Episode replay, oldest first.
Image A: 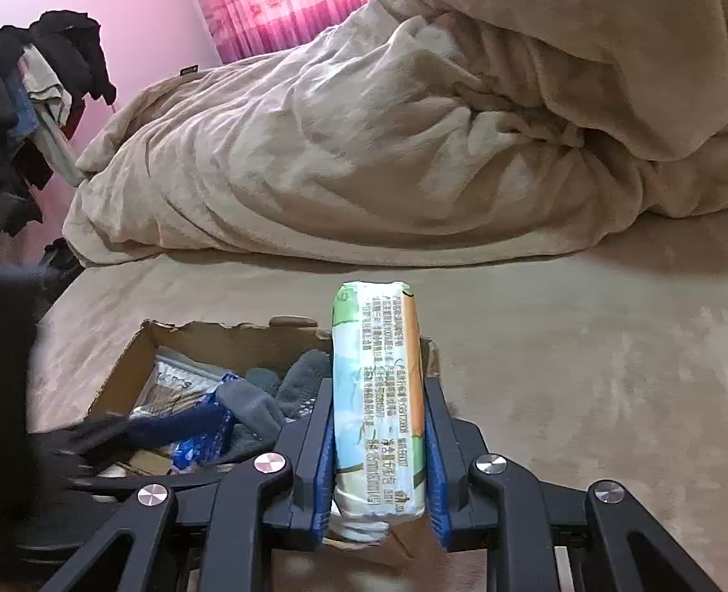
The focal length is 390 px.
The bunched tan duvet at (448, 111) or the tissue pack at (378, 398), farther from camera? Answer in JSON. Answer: {"estimate": "bunched tan duvet"}
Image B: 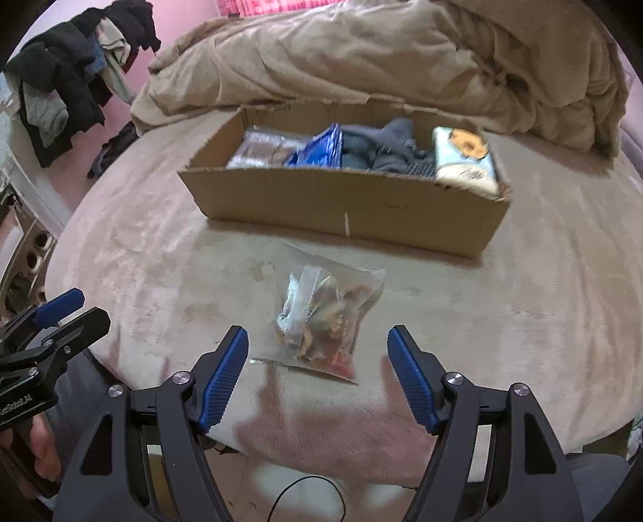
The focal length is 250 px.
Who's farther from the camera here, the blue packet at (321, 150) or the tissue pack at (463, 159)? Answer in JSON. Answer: {"estimate": "blue packet"}
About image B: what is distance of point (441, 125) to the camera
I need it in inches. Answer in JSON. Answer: {"estimate_in": 7.5}
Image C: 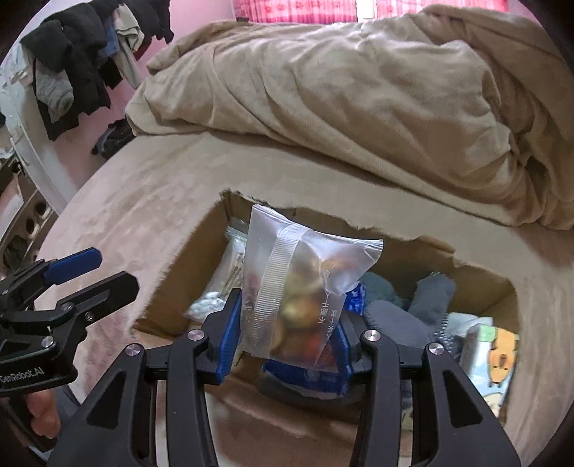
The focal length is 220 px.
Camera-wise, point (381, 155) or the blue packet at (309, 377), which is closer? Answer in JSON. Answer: {"estimate": "blue packet at (309, 377)"}
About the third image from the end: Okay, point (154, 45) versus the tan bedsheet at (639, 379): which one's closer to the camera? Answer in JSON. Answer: {"estimate": "tan bedsheet at (639, 379)"}
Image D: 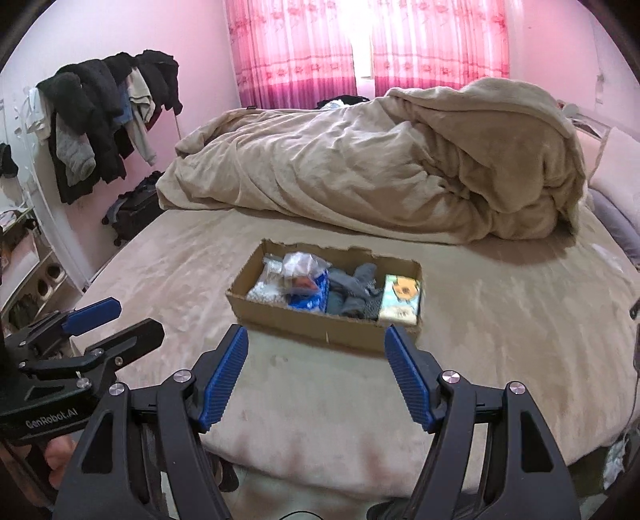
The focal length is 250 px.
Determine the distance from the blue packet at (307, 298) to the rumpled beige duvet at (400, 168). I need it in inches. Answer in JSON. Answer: {"estimate_in": 11.7}
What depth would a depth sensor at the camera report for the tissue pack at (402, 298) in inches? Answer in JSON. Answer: {"estimate_in": 11.2}
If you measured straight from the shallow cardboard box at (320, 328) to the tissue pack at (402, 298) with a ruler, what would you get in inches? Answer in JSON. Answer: {"estimate_in": 4.2}
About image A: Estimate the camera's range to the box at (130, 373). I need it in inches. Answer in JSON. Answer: {"estimate_in": 11.3}
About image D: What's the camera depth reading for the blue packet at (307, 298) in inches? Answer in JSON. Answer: {"estimate_in": 12.9}
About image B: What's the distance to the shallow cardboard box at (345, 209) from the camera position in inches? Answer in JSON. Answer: {"estimate_in": 6.6}
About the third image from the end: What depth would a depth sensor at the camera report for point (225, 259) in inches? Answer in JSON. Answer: {"estimate_in": 8.0}
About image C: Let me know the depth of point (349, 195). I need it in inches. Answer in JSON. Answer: {"estimate_in": 10.0}
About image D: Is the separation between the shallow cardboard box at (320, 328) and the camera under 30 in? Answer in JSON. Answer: {"estimate": true}
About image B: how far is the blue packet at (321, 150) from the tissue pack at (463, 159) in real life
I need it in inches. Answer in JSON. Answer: {"estimate_in": 4.2}
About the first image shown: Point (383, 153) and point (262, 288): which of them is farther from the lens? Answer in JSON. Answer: {"estimate": "point (262, 288)"}
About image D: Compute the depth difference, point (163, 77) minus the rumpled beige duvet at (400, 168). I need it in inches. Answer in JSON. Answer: {"estimate_in": 27.1}
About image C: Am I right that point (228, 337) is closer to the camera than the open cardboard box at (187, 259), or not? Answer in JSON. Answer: {"estimate": true}
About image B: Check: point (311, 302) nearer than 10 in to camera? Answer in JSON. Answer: {"estimate": true}
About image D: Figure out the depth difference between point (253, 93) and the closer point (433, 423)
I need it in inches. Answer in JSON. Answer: {"estimate_in": 89.0}
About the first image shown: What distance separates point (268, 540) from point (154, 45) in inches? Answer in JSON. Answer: {"estimate_in": 108.7}
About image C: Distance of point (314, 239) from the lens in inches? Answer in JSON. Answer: {"estimate_in": 3.9}
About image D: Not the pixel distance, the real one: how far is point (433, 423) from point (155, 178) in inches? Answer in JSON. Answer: {"estimate_in": 78.9}
